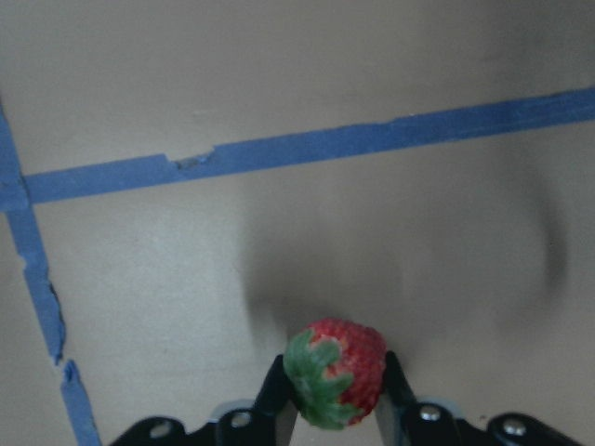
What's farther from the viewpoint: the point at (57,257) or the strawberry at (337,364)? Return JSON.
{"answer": "point at (57,257)"}
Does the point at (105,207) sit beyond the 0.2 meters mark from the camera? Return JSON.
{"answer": false}
